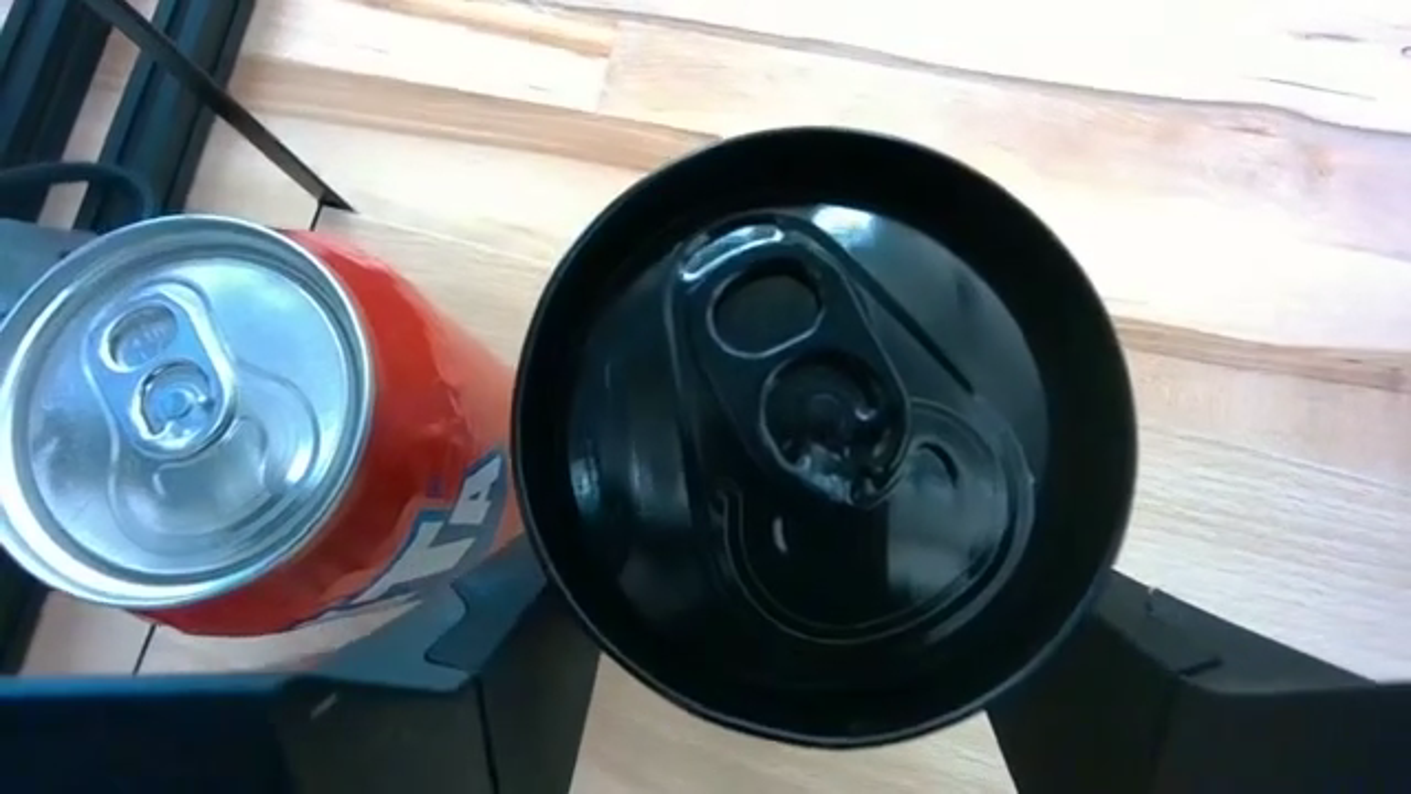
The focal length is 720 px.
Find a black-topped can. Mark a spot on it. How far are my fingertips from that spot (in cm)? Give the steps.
Where the fingertips would meet: pixel (777, 528), depth ≈ 11.0 cm
Black-topped can: pixel (825, 422), depth ≈ 8.8 cm
Forward = object depth - fingertip depth = 8.8 - 11.0 = -2.2 cm
Right of the fingertips ≈ 0.4 cm
Down from the fingertips ≈ -1.7 cm
Straight-line distance = √(forward² + right² + down²) = √((-2.2)² + 0.4² + (-1.7)²) = 2.8 cm
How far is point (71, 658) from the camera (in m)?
0.250
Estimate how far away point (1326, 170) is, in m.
0.282
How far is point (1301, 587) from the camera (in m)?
0.253
